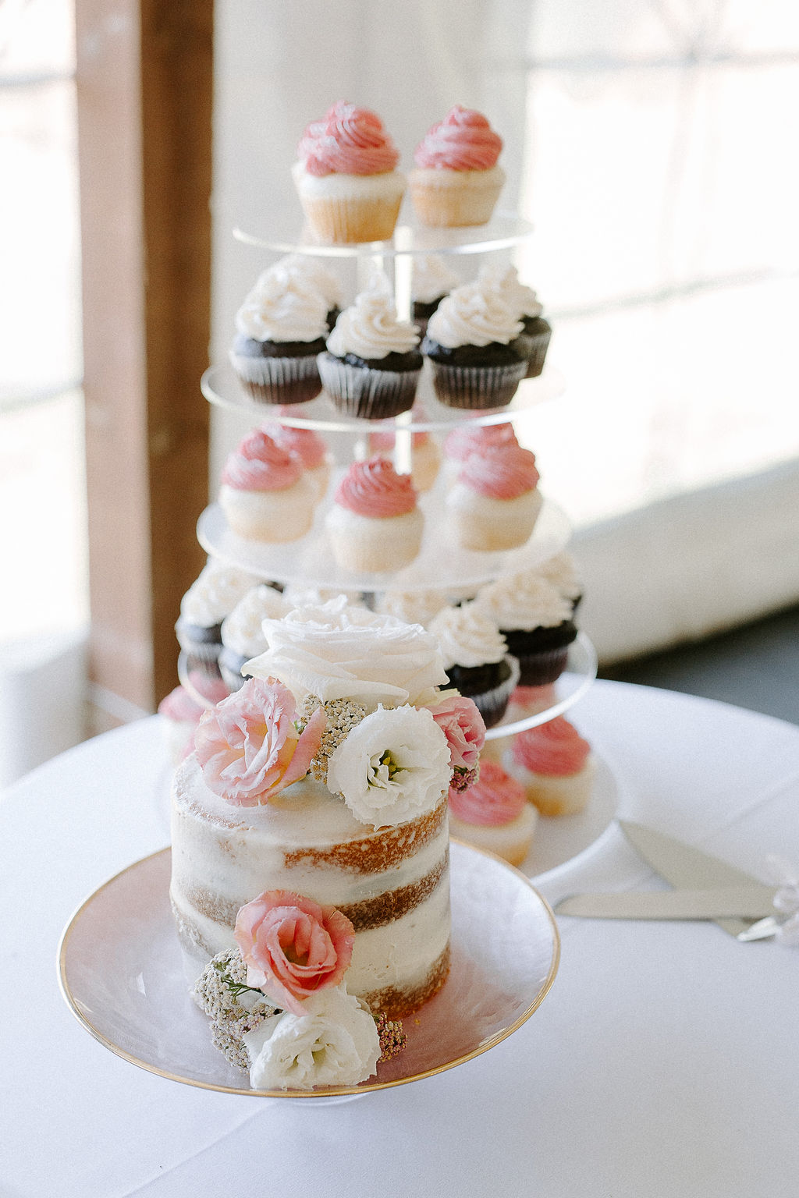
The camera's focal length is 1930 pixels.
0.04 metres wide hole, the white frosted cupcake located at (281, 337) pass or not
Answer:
no
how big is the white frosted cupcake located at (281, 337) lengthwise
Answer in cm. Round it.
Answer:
10 centimetres
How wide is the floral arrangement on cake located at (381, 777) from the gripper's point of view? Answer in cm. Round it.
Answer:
12 centimetres
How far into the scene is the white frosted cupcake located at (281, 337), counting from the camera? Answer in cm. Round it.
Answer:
128 centimetres
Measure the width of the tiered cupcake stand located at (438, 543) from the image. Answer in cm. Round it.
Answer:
26 centimetres
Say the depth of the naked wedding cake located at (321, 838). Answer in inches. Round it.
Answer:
37 inches
